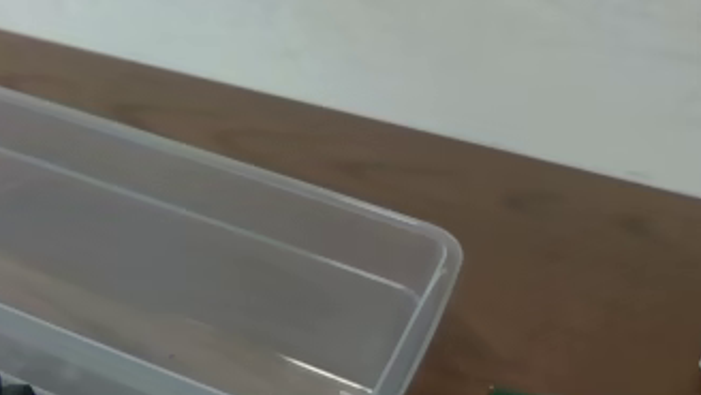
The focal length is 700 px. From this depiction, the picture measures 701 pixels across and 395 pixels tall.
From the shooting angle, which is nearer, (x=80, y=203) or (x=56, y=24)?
(x=80, y=203)

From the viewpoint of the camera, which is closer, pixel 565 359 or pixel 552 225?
pixel 565 359

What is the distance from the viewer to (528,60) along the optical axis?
0.54 metres

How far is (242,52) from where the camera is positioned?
61.1 centimetres

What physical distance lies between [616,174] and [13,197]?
0.44m

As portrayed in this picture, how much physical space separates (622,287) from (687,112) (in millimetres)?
168

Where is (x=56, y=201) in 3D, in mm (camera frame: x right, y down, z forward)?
(-151, 2, 365)

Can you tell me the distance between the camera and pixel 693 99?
51.5 cm

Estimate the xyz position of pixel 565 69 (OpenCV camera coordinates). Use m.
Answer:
(0.169, -0.100, 0.534)

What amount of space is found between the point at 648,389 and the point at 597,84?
25.7 centimetres

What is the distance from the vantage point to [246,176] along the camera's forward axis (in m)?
0.32

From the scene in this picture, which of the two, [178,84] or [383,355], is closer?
[383,355]

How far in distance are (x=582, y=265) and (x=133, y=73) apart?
0.42 metres

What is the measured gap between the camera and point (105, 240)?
14.35 inches

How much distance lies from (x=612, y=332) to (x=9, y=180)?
345mm

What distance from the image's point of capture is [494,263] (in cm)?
44.5

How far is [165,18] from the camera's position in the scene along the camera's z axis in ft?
2.04

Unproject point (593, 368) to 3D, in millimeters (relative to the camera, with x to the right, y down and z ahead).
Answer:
(133, 93, 373)

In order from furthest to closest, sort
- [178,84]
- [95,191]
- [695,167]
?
[178,84], [695,167], [95,191]

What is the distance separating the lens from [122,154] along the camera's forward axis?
339 millimetres

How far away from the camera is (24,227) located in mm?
379

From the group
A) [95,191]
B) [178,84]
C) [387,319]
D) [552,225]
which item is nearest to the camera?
[387,319]

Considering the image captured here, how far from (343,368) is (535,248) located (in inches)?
7.27
